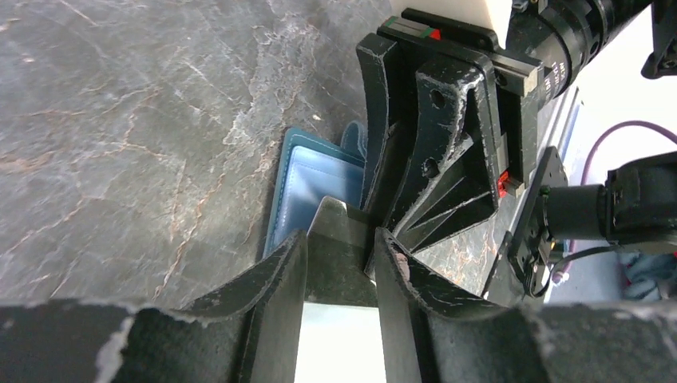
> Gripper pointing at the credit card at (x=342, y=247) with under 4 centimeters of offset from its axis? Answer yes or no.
yes
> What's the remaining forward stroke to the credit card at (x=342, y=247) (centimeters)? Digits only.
1.1
